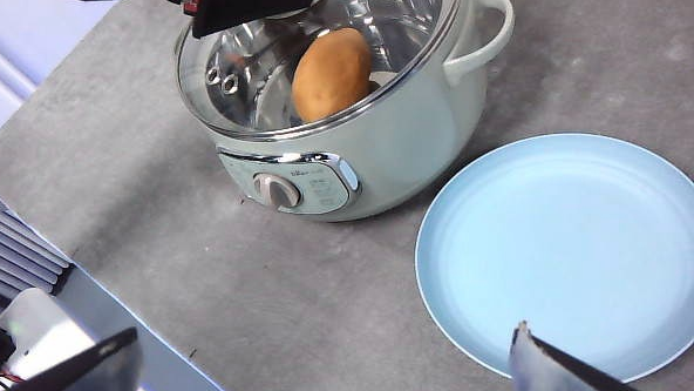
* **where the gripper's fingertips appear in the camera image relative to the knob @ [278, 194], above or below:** below
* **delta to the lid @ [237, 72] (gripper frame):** left 8.2 centimetres, then up 4.0 centimetres, then forward 39.0 centimetres
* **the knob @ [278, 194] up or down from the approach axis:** down
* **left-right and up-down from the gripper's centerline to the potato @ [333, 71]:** right 0.5 centimetres, then up 4.5 centimetres
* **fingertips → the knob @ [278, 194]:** 28.8 centimetres
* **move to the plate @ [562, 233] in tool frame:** right 17.7 centimetres, then down 6.8 centimetres, then forward 26.0 centimetres
